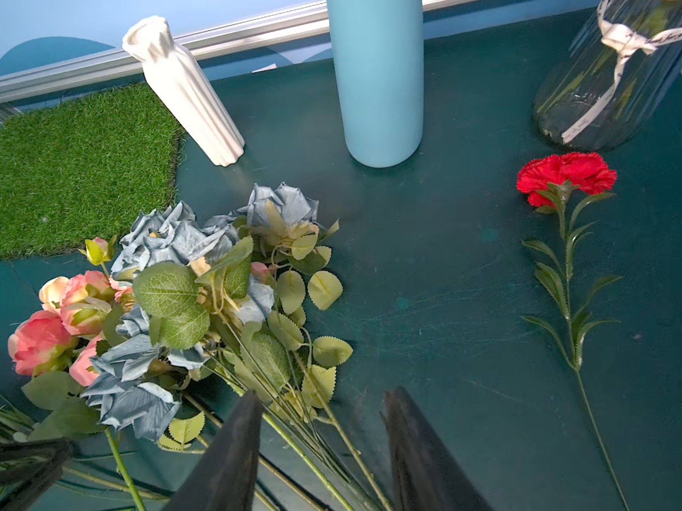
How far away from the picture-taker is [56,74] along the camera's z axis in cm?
48.7

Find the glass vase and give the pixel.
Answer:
(619,70)

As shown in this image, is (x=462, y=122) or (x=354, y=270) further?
(x=462, y=122)

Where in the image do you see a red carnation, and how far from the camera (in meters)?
(565,173), 0.299 meters

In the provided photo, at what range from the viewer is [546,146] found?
372 mm

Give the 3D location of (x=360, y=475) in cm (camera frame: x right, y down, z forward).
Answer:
(1.7, 18.3, 27.6)

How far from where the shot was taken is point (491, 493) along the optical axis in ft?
0.855

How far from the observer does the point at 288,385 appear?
0.933ft

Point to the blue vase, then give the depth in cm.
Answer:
(378,83), 27.9 cm

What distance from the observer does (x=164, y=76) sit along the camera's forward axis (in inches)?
12.14

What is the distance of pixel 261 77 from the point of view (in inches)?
20.03

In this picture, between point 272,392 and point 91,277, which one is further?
point 91,277

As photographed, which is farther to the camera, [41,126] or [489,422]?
[41,126]

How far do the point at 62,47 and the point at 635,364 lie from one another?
2.955 ft

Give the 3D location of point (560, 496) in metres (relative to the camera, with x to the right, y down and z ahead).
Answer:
(0.170, 0.175, 0.255)

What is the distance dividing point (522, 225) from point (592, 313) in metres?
0.099

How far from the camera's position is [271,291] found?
301 millimetres

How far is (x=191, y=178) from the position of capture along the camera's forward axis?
444 mm

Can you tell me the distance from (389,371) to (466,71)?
402 millimetres

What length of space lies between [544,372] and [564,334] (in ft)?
0.129
